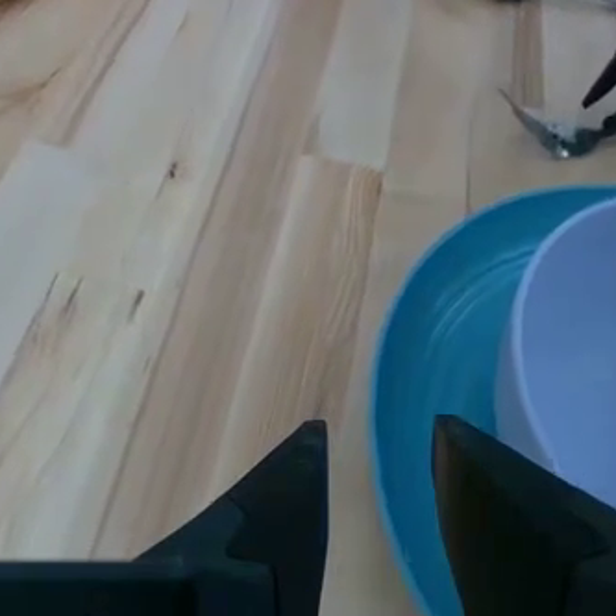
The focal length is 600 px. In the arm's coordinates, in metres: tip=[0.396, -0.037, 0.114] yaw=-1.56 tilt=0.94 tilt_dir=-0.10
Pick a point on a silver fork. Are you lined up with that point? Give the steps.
Silver fork: at (565, 139)
Spot straight below the gripper: (304, 581)
Error right in the image ≈ 0.145 m
Error up in the image ≈ 0.238 m
Image right, in the arm's axes = (cos(yaw), sin(yaw)) = (cos(-1.56), sin(-1.56)) = (0.011, -1.000)
Image up, in the arm's axes = (-sin(yaw), cos(yaw)) = (1.000, 0.011)
Move = error right × image right + error up × image up = 0.145 × (0.011, -1.000) + 0.238 × (1.000, 0.011) = (0.240, -0.142) m
Goal = tip + move = (0.396, -0.037) + (0.240, -0.142) = (0.636, -0.179) m
Distance to move = √(0.240² + (-0.142)²) = 0.279 m
Lined up (within 0.02 m)? 0.279 ≥ 0.02, so no
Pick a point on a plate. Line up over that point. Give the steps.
Plate: at (450, 311)
Spot straight below the gripper: (304, 581)
Error right in the image ≈ 0.058 m
Error up in the image ≈ 0.103 m
Image right, in the arm's axes = (cos(yaw), sin(yaw)) = (cos(-1.56), sin(-1.56)) = (0.011, -1.000)
Image up, in the arm's axes = (-sin(yaw), cos(yaw)) = (1.000, 0.011)
Move = error right × image right + error up × image up = 0.058 × (0.011, -1.000) + 0.103 × (1.000, 0.011) = (0.104, -0.057) m
Goal = tip + move = (0.396, -0.037) + (0.104, -0.057) = (0.500, -0.094) m
Distance to move = √(0.104² + (-0.057)²) = 0.119 m
Lined up to begin with (within 0.02 m)? 0.119 ≥ 0.02, so no
